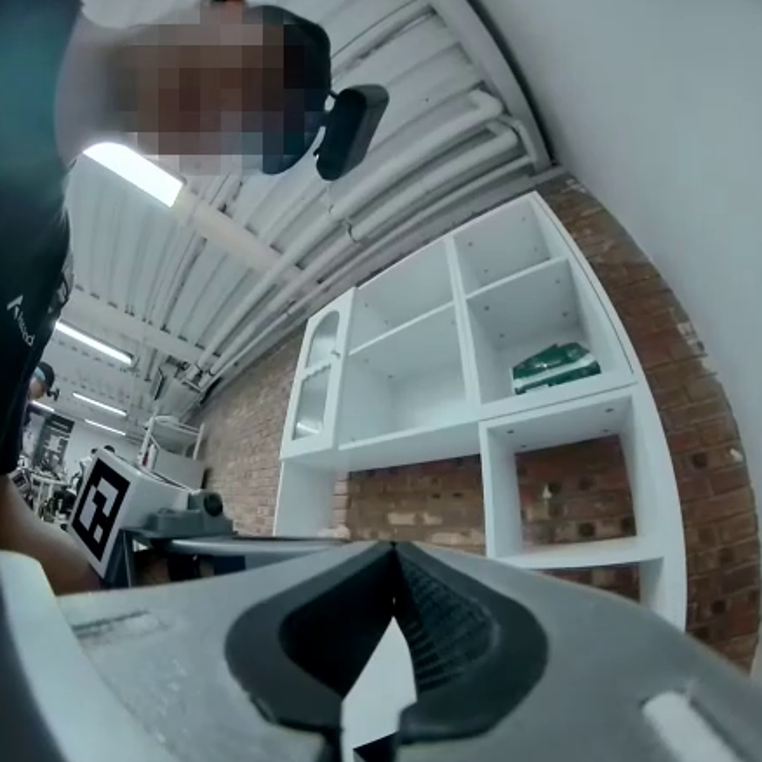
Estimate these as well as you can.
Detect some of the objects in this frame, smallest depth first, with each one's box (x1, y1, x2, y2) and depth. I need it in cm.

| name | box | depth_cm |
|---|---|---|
| green package | [511, 343, 600, 395] | 45.2 |
| white shelf unit | [275, 193, 685, 628] | 92.0 |
| white shelf unit | [137, 414, 205, 489] | 338.8 |

